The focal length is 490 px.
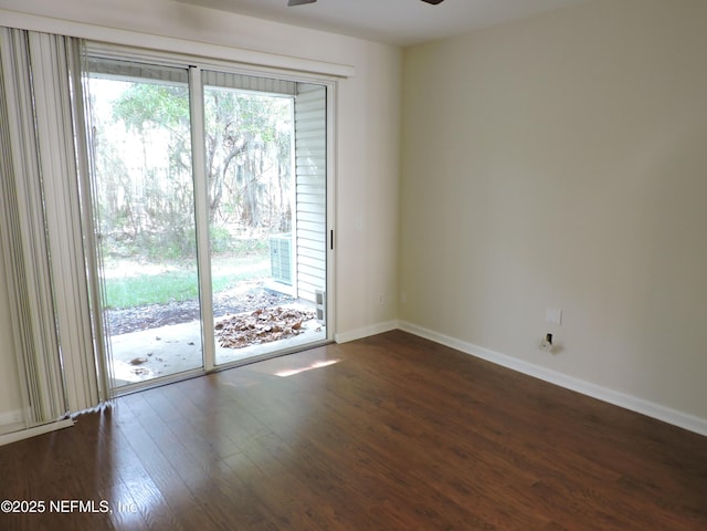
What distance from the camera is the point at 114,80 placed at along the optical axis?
10.4ft

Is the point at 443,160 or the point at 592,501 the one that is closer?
the point at 592,501

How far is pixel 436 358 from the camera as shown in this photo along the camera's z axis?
4160 mm

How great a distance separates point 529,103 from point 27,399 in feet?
12.8

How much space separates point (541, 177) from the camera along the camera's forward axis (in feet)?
11.8

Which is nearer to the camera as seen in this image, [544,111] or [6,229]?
[6,229]

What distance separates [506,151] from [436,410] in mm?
2043

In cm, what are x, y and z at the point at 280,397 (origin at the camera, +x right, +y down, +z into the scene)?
(-51, 92, 341)

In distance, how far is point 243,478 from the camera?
251 cm

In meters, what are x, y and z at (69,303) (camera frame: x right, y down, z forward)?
(-1.75, 0.23, 3.01)

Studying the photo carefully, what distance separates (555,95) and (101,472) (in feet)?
12.1

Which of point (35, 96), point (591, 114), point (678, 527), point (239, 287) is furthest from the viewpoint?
point (239, 287)

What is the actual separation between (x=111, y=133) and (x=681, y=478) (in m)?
3.88

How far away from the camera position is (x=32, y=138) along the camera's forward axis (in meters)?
2.78

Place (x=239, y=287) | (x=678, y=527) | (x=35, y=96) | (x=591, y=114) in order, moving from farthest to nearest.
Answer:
(x=239, y=287), (x=591, y=114), (x=35, y=96), (x=678, y=527)

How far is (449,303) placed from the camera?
4.44 meters

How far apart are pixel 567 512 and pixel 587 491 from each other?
0.23 m

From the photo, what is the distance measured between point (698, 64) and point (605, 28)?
62 centimetres

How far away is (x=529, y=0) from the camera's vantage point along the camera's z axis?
124 inches

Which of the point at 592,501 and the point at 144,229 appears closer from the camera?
the point at 592,501

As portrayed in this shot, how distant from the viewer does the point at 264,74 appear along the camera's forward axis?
148 inches

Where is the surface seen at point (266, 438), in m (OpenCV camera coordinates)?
(-0.51, 1.02, 2.89)

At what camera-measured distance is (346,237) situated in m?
4.44
